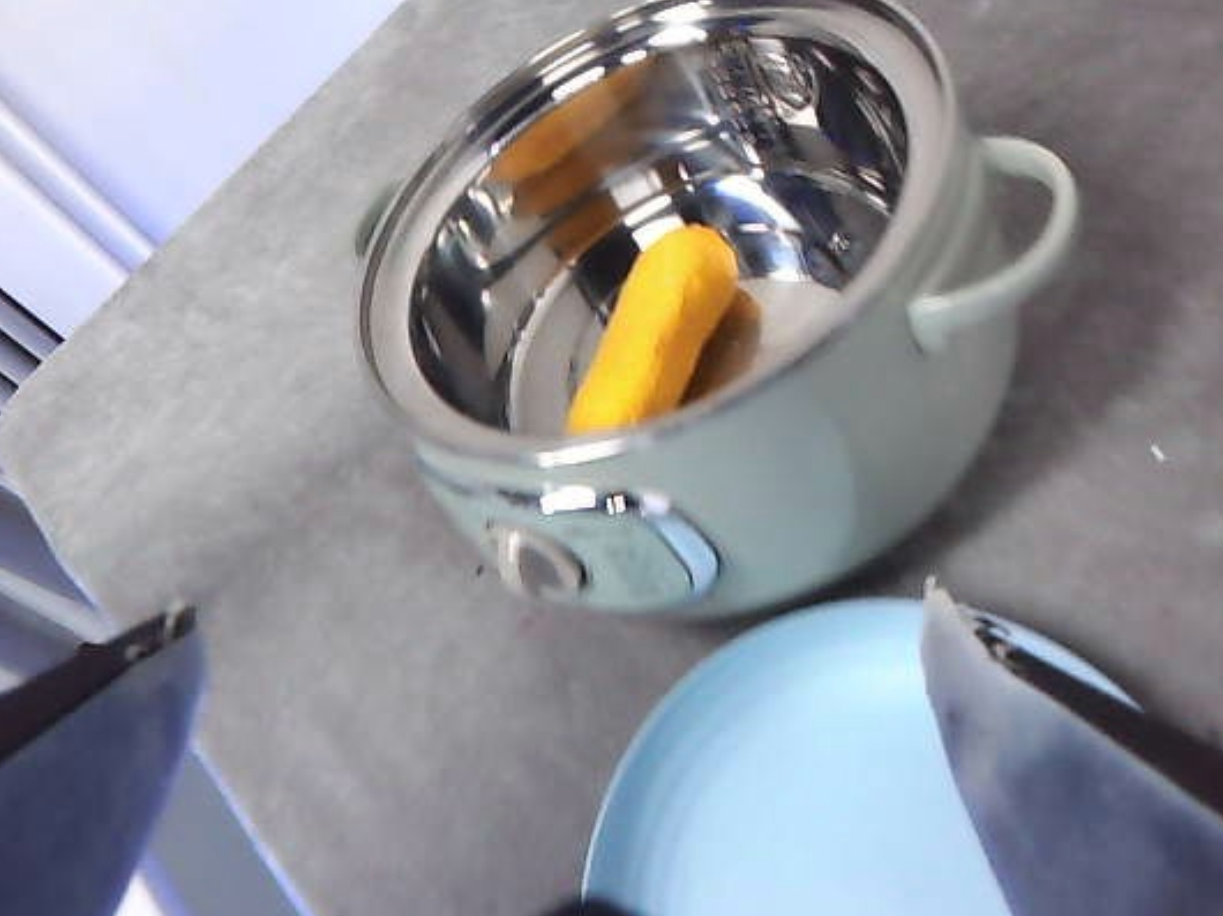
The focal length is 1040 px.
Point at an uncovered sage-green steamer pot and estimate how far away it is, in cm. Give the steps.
Position in the image: (785, 471)
Endpoints: (469, 541), (945, 64)
Apparent size = sqrt((945 - 469)**2 + (541 - 64)**2) = 674 px
Actual size ~ 23.0 cm
Depth = focal length * actual size / apparent size = 1040 * 23.0 / 674 = 35.5 cm
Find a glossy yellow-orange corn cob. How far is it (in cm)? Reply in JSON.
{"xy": [658, 328], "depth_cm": 41.6}
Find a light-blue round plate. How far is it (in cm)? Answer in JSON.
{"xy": [785, 852], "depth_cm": 35.7}
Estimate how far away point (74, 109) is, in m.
1.313
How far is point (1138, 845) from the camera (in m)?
0.090
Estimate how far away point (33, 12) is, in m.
1.238
